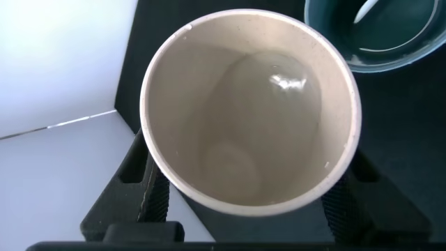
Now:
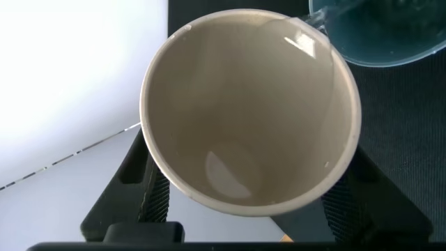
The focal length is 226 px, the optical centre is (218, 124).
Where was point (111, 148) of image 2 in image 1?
[37, 146]
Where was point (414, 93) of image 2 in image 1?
[369, 119]
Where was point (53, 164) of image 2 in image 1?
out of view
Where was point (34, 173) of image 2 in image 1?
out of view
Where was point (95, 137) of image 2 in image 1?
[16, 130]
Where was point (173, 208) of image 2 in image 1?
hidden
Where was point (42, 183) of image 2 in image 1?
out of view
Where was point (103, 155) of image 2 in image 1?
[23, 154]
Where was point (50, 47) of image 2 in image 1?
out of view
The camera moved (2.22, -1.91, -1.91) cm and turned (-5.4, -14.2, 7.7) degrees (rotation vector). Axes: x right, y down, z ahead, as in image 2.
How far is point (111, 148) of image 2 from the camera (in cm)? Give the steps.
In image 1: (37, 146)
Lens distortion: small
With the camera's turn undone = (37, 146) rotated by (5.4, 14.2, -7.7) degrees = (118, 140)
Parallax in y = 140 - 148 = -8 px, too small to triangulate
Depth: about 53.1 cm
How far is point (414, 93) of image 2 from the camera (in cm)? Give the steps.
In image 1: (369, 119)
Lens distortion: small
With the camera's turn undone = (369, 119) rotated by (5.4, 14.2, -7.7) degrees = (467, 64)
Parallax in x = 467 - 414 = 53 px
Pixels from centre = 467 - 218 = 249 px
Depth = (focal length * move right - pixels from centre * move ahead) / parallax = (226 * 2.22 - 249 * (-1.91)) / 53 = (501.72 - (-475.59)) / 53 = 977.31 / 53 = 18.4 cm
